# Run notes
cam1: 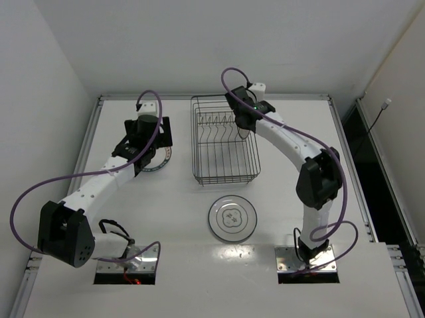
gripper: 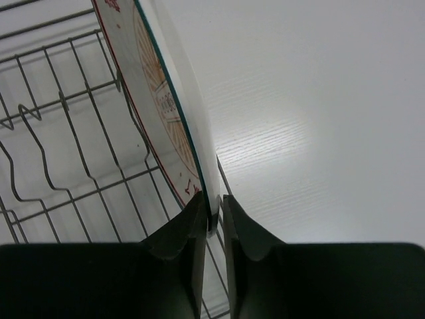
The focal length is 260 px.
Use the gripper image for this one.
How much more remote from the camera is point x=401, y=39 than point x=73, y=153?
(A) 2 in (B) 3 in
A
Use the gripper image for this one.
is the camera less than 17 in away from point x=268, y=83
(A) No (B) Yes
B
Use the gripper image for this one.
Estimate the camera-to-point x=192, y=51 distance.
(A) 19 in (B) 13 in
B
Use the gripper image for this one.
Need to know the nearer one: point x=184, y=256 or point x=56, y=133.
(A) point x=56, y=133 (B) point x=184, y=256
B
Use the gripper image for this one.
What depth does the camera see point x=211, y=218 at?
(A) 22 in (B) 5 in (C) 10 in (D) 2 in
B
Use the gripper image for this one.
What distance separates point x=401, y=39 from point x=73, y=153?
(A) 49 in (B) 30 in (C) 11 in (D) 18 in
D
